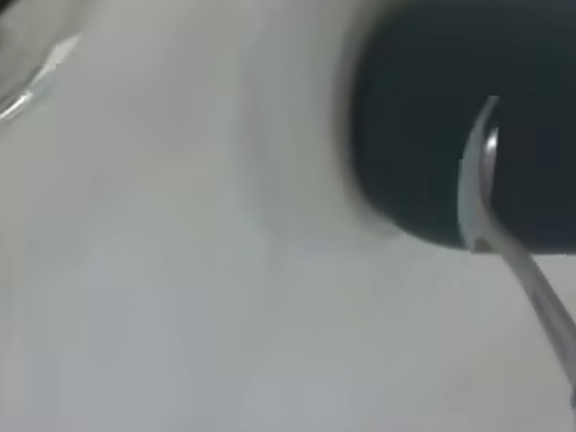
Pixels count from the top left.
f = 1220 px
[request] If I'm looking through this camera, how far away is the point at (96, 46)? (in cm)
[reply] approximately 31.6 cm
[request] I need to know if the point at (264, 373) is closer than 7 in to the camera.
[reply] nope
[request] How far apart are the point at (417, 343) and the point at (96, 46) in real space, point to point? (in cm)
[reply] approximately 21.3 cm
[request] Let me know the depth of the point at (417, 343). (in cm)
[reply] approximately 47.8 cm
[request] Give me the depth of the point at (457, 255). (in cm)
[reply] approximately 49.8 cm
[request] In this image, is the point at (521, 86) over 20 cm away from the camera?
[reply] yep
